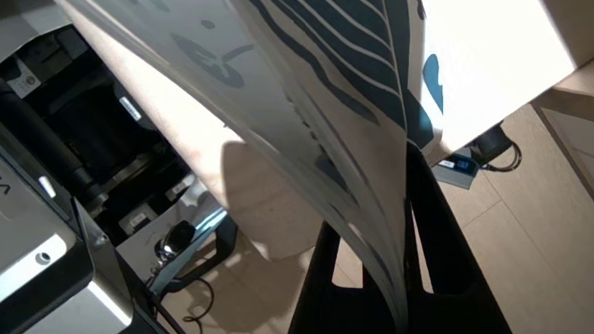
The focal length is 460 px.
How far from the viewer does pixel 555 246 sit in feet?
3.90

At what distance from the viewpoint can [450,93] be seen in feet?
0.79

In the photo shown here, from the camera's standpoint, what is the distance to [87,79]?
819mm

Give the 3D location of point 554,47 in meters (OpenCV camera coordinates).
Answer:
(0.137, -0.063, 0.233)

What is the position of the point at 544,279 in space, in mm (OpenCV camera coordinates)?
(684, 313, 1222)

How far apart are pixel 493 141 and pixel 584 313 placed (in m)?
1.26

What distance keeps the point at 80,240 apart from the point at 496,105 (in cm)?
37.0

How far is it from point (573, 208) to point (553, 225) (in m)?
0.07

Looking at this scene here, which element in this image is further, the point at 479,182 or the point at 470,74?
the point at 479,182

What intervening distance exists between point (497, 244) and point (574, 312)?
1.067 ft

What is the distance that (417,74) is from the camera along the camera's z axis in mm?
239

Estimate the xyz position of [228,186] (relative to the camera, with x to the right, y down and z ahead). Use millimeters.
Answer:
(-37, 11, 261)

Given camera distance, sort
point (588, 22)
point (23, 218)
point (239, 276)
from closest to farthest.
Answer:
1. point (588, 22)
2. point (23, 218)
3. point (239, 276)

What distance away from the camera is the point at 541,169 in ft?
3.69

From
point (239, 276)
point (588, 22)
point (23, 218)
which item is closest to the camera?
point (588, 22)

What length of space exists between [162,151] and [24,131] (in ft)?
1.21

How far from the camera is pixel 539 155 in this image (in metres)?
1.11

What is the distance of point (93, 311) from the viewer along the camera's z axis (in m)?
0.42

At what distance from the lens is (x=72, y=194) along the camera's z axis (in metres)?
0.50

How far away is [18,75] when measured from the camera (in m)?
0.77

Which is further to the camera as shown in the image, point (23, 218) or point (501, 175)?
point (501, 175)

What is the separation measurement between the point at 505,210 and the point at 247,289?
0.69m
